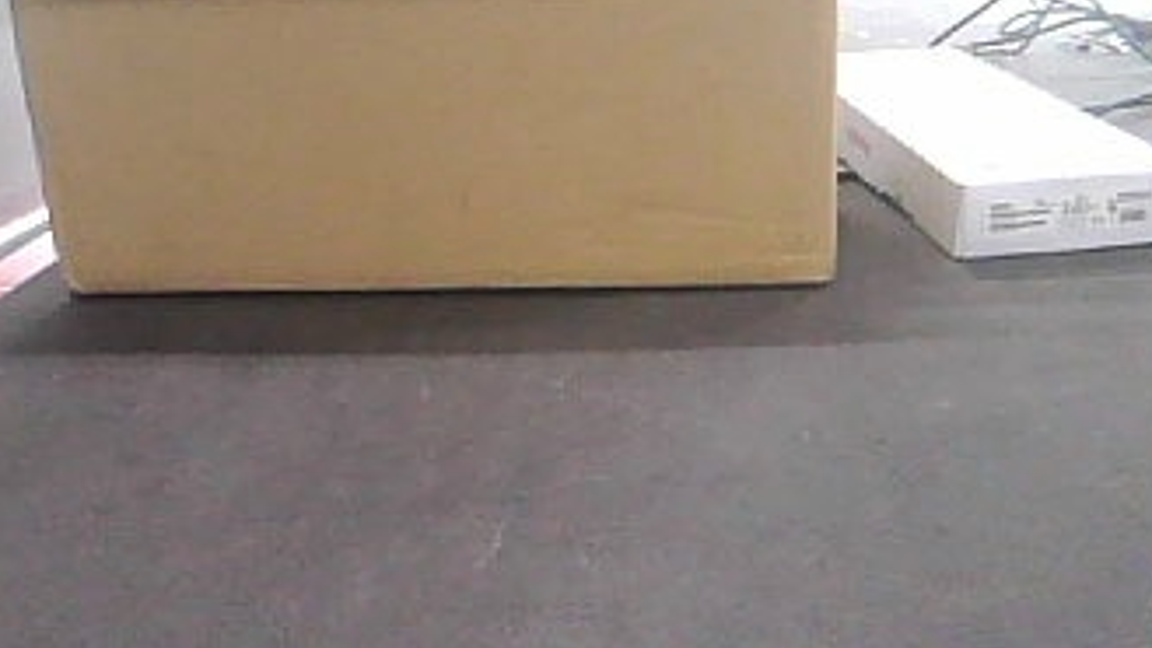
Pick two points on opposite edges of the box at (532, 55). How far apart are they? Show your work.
Physical size: about 44.5 cm
Edge pixels: (27, 68), (832, 48)
Size in the image = sqrt((832 - 27)^2 + (68 - 48)^2) = 805 px
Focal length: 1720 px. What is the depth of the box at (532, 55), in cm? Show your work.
Depth = focal length * physical size / size in the image = 1720 * 44.5 / 805 = 95.1 cm
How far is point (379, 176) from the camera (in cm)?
97.6
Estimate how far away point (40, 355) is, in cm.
93.5
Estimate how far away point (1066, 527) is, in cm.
63.8
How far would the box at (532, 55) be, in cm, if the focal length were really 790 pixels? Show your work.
Depth = focal length * physical size / size in the image = 790 * 44.5 / 805 = 43.7 cm
